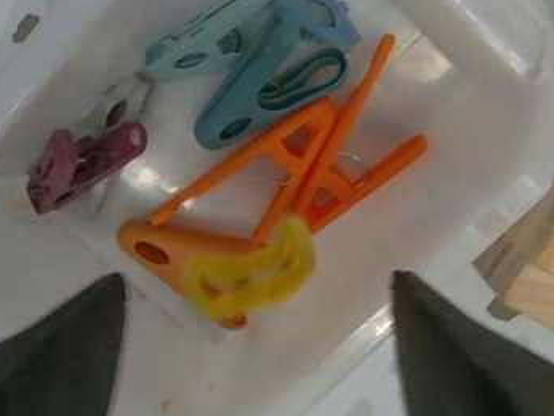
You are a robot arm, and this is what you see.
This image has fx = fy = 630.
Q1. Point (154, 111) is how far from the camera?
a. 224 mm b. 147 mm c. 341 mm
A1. a.

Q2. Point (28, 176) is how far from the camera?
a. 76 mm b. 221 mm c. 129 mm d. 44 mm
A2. b.

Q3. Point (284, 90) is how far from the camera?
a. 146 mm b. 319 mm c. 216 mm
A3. c.

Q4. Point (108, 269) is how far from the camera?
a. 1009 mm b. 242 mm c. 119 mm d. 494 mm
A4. b.

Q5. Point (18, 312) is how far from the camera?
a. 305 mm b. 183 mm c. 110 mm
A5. b.

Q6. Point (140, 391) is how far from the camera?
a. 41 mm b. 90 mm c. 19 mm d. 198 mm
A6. d.

